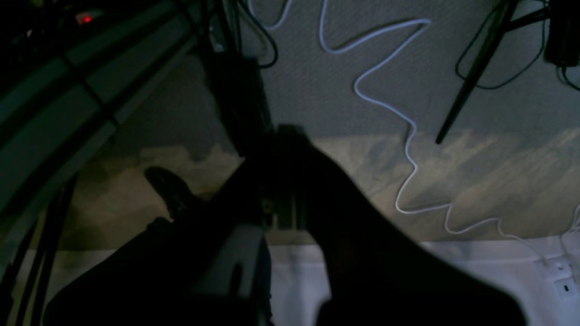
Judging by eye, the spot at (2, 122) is 126 millimetres from the camera.
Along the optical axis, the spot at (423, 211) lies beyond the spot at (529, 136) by 252 millimetres.
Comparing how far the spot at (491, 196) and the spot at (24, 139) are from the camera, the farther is the spot at (491, 196).
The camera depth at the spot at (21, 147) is 131 millimetres.
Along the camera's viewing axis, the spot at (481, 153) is 790 millimetres out.
